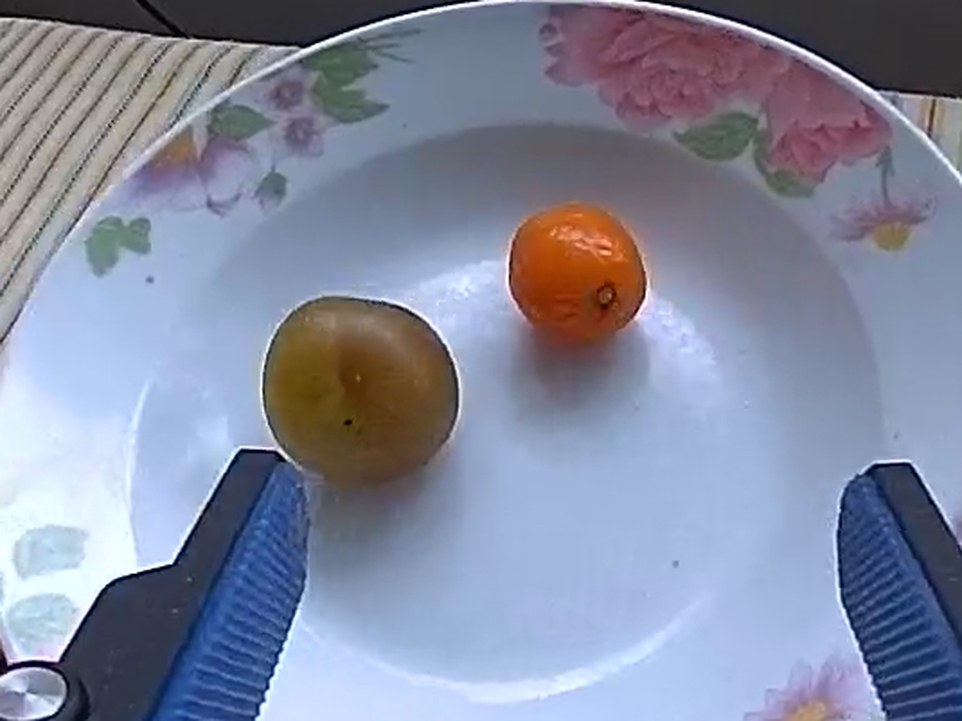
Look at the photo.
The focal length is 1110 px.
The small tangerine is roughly 2.4 cm across.
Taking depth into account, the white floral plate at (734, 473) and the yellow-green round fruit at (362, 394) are 6.4 cm apart.
